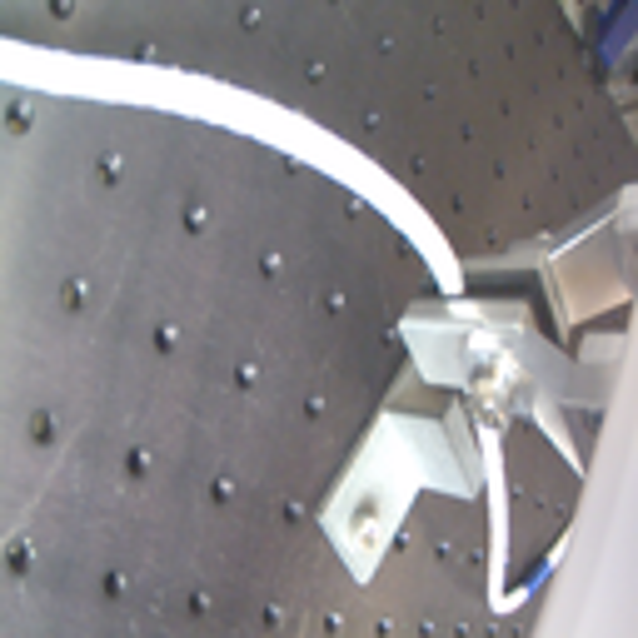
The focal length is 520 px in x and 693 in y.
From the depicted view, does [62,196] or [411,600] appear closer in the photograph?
[62,196]

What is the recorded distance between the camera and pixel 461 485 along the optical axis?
15.9 cm

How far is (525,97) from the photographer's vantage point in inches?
8.99

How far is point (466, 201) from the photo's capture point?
0.197m

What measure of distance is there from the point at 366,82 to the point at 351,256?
45 millimetres

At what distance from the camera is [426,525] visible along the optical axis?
18.3 cm

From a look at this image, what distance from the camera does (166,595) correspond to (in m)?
0.125

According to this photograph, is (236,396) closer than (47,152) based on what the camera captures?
No

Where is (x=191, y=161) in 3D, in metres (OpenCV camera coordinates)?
(-0.032, -0.030, 0.130)

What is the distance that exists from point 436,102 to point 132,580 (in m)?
0.159

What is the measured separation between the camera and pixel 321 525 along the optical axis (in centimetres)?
15.4

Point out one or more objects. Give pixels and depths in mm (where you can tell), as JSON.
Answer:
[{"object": "cable", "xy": [256, 137]}, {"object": "clip", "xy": [416, 476], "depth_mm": 175}]

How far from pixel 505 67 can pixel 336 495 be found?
16.3 cm

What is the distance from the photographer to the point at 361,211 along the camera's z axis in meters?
0.165

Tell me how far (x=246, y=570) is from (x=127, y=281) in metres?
0.068

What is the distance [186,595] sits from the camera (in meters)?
0.128

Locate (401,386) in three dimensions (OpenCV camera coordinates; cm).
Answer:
(2.8, 1.7, 17.0)

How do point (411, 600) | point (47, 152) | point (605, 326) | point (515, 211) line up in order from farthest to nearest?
1. point (605, 326)
2. point (515, 211)
3. point (411, 600)
4. point (47, 152)
